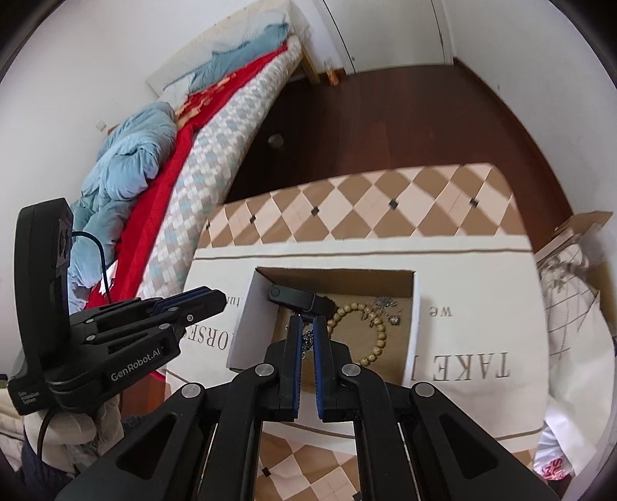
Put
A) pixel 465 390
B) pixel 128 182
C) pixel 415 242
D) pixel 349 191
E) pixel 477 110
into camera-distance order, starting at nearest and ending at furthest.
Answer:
pixel 465 390 → pixel 415 242 → pixel 349 191 → pixel 128 182 → pixel 477 110

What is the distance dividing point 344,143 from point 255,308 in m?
1.084

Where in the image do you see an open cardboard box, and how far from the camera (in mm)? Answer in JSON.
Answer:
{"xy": [247, 316], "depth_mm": 255}

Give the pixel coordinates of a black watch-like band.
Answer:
(293,296)

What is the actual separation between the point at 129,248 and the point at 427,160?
1123 mm

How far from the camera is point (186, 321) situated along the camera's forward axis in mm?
144

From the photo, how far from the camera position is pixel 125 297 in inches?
16.28

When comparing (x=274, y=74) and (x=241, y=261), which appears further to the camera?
(x=274, y=74)

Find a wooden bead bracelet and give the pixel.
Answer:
(380, 327)

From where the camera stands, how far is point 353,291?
0.885 ft

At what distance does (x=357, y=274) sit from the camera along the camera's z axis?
229mm

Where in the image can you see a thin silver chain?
(307,343)

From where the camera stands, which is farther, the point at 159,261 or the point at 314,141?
the point at 314,141

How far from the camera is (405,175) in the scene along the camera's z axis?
12.88 inches

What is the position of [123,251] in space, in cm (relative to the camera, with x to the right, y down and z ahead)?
(-49.6, -3.0, 50.6)

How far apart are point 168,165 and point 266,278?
0.615m

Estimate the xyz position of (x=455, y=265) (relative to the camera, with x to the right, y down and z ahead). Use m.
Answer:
(0.177, 0.004, 0.246)

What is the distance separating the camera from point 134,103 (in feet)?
4.775

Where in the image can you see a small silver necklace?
(386, 306)

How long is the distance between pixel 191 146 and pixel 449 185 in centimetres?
72.7

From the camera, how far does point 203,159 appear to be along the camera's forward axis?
60.4 cm

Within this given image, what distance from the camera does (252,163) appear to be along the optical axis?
1318 millimetres
